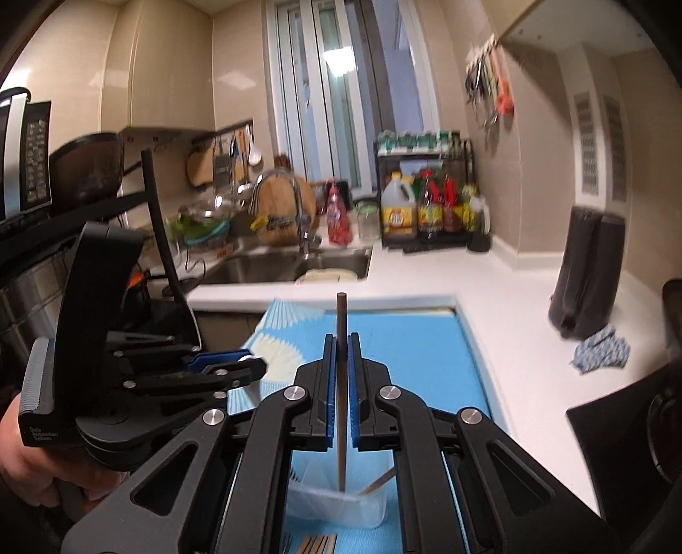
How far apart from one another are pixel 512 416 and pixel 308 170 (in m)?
1.265

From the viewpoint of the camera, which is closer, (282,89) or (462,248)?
(462,248)

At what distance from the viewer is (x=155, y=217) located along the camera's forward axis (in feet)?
2.030

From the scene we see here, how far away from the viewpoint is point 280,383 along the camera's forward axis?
45.6 centimetres

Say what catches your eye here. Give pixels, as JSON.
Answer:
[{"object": "stove", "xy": [617, 426]}, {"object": "dark upright chopstick", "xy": [341, 315]}, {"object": "container", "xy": [336, 507]}]

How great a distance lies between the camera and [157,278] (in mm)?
712

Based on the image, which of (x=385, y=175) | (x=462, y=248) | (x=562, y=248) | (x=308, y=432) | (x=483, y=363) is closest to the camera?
(x=308, y=432)

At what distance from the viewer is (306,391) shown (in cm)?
7.8

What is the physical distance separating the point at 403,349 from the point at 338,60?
1306 millimetres

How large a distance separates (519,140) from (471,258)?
1.392 ft

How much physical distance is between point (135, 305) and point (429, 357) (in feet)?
2.590

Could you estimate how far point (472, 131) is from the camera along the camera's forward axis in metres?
0.835

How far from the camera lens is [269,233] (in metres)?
1.165

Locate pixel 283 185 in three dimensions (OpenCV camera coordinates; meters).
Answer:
(-0.243, -0.400, 1.045)

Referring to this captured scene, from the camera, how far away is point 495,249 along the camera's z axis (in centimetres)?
79.5

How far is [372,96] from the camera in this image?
3.302 feet

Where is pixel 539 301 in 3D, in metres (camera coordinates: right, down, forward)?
(0.478, 0.054, 0.497)

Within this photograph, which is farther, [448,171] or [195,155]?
[195,155]
